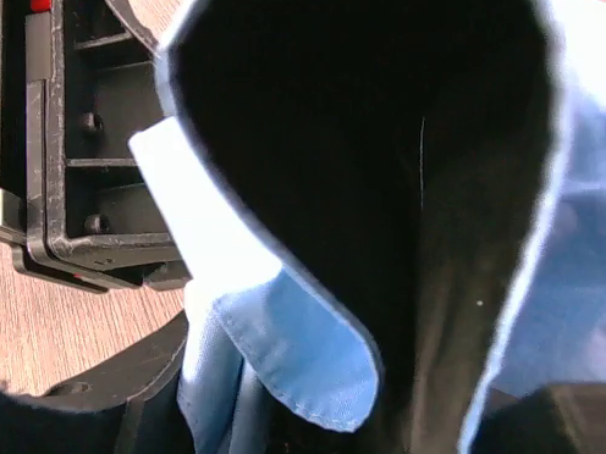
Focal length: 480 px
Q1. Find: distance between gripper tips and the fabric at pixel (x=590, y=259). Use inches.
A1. The fabric at pixel (x=590, y=259) sits 3.5 in from the gripper's fingertips.

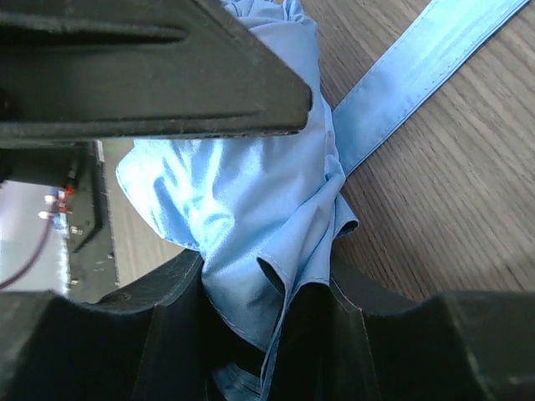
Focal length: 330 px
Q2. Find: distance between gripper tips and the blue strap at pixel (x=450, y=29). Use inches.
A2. The blue strap at pixel (x=450, y=29) sits 4.4 in from the gripper's fingertips.

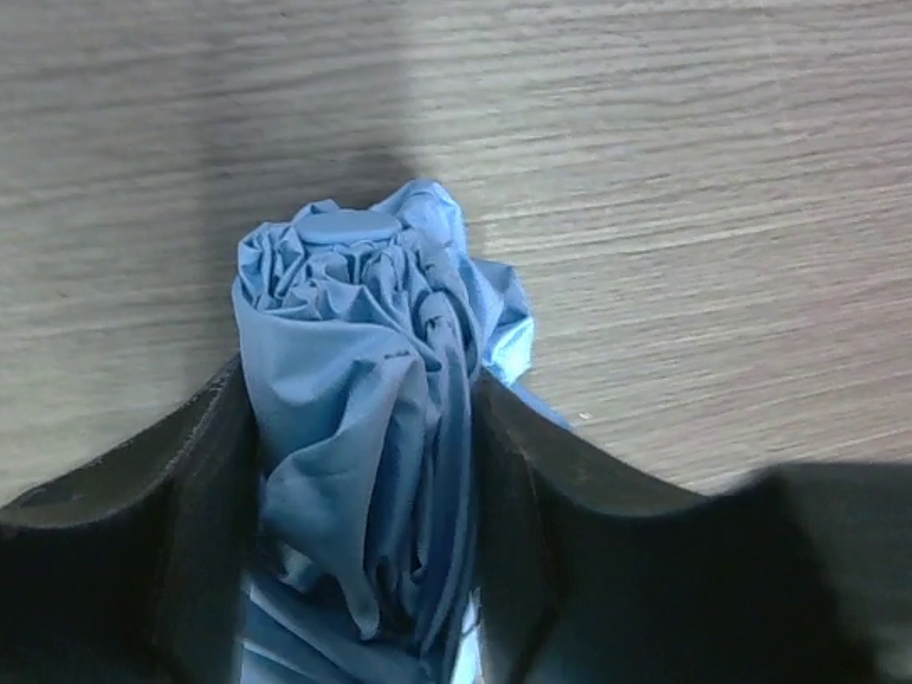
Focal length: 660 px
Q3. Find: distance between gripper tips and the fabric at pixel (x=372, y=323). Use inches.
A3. The fabric at pixel (x=372, y=323) sits 1.3 in from the gripper's fingertips.

